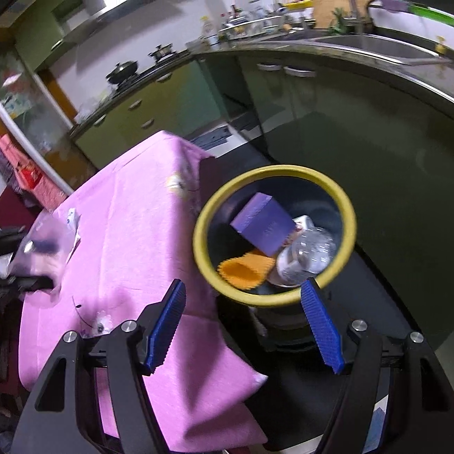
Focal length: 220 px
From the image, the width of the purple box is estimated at 9.3 centimeters.
